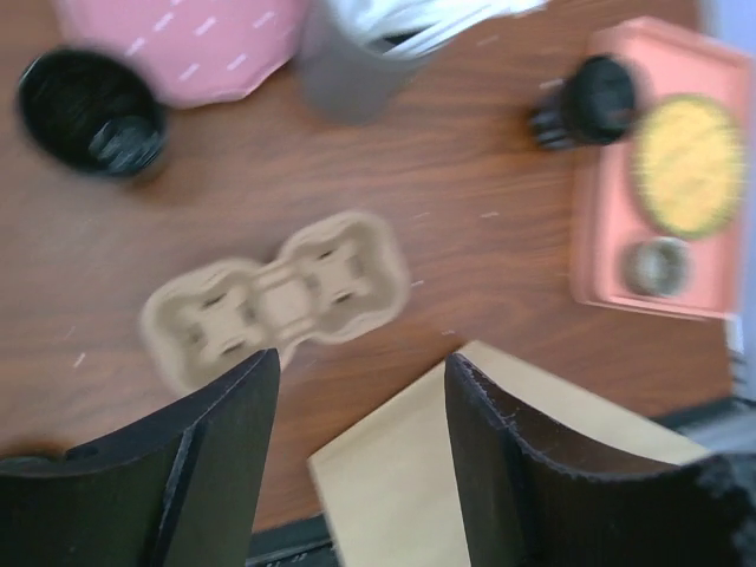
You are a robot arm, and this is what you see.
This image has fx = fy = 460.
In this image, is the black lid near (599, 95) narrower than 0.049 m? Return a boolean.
False
